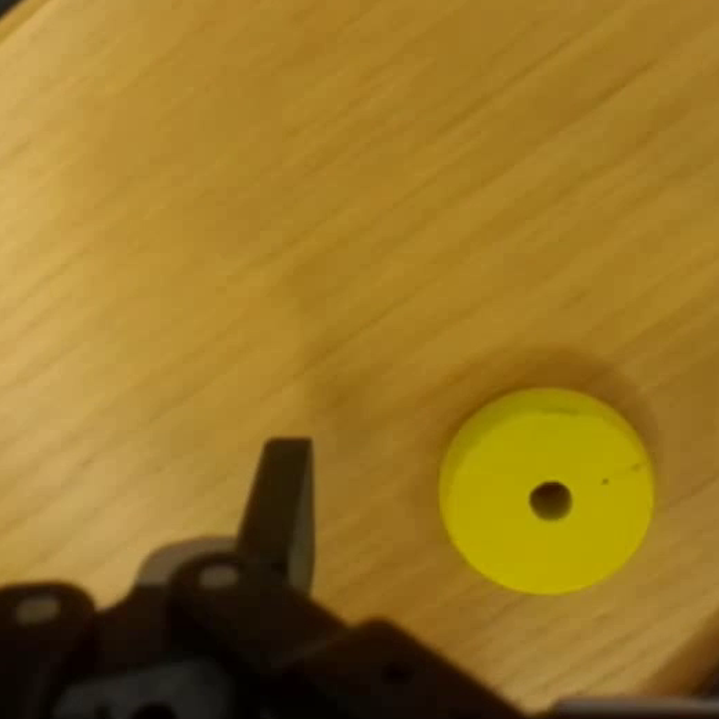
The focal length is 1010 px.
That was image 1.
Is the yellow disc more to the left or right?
right

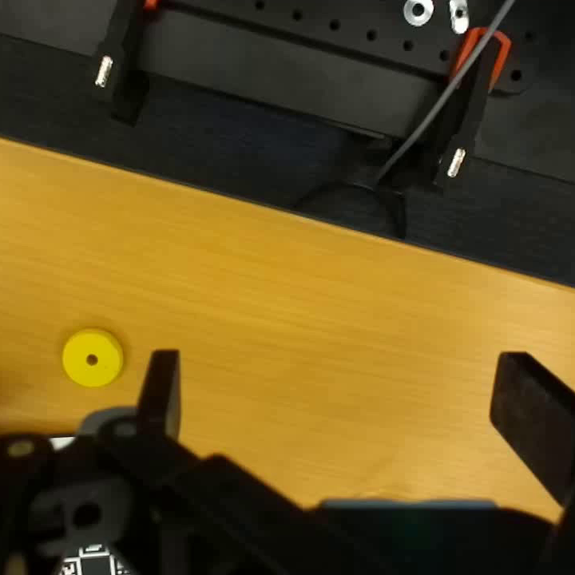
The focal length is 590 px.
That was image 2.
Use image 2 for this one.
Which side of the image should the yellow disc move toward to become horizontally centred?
right

